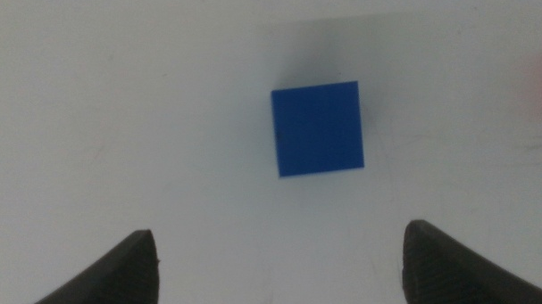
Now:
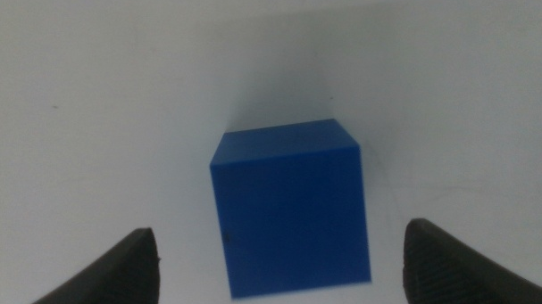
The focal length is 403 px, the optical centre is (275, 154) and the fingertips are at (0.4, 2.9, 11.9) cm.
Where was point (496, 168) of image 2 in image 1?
[448, 122]
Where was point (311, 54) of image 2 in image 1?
[327, 45]
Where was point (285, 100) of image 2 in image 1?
[310, 73]
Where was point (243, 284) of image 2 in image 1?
[287, 165]
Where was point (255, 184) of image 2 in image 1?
[297, 103]
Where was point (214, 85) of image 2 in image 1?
[266, 62]
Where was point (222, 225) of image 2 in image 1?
[276, 128]
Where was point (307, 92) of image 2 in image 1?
[324, 68]
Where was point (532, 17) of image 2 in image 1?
[465, 25]
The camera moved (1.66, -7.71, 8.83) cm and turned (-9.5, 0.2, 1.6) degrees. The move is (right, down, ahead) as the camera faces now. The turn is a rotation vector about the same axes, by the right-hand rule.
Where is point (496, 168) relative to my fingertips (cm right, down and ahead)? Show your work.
In image 1: (448, 122)
Lens distortion: small
Corrected for the turn = (448, 122) rotated by (9.5, -0.2, -1.6) degrees = (449, 48)
Disparity in y = 48 − 168 = -120 px
Pixels from centre = 48 − 154 = -106 px
Depth = (focal length × move down − pixels from centre × move ahead) / disparity = (403 × (-7.71) − (-106) × 8.83) / (-120) = (-3107.13 − (-935.98)) / (-120) = -2171.15 / (-120) = 18.1 cm
Right of the camera = (x − centre x) × depth / focal length = (496 − 275) × 18.1 / 403 = 9.9 cm
Down from the camera = (y − centre y) × depth / focal length = (168 − 154) × 18.1 / 403 = 0.6 cm
Offset = (right, down, depth) − fingertips = (9.9, 0.6, 18.1) − (0.4, 2.9, 11.9) = (9.5, -2.3, 6.2) cm
Is that point where the fingertips would close? no
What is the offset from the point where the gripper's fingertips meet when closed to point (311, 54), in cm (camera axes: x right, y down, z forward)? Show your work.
In image 1: (327, 45)
Lens distortion: small
Corrected for the turn = (327, 45) rotated by (9.5, -0.2, -1.6) degrees = (325, -32)
Disparity in y = -32 − 54 = -86 px
Pixels from centre = -32 − 154 = -186 px
Depth = (focal length × move down − pixels from centre × move ahead) / disparity = (403 × (-7.71) − (-186) × 8.83) / (-86) = (-3107.13 − (-1642.38)) / (-86) = -1464.75 / (-86) = 17.0 cm
Right of the camera = (x − centre x) × depth / focal length = (311 − 275) × 17.0 / 403 = 1.5 cm
Down from the camera = (y − centre y) × depth / focal length = (54 − 154) × 17.0 / 403 = -4.2 cm
Offset = (right, down, depth) − fingertips = (1.5, -4.2, 17.0) − (0.4, 2.9, 11.9) = (1.1, -7.1, 5.1) cm
Is that point where the fingertips would close? no
